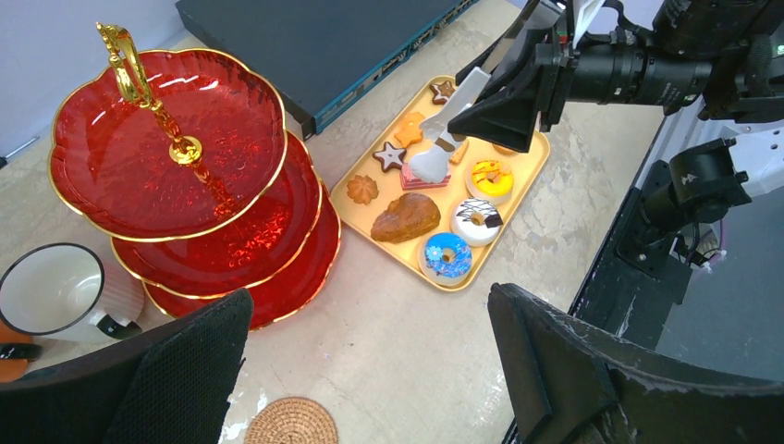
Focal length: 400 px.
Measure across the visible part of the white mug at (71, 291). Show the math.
Physical size ≈ 9.1 cm
Edges: (68, 339), (75, 244)
Size in pixels = √((75 - 68)² + (339 - 244)²) = 95 px
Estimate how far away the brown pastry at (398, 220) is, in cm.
52.8
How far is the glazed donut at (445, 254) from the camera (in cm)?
50.0
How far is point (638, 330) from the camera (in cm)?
52.4
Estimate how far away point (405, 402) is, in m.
0.46
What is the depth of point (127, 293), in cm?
42.2
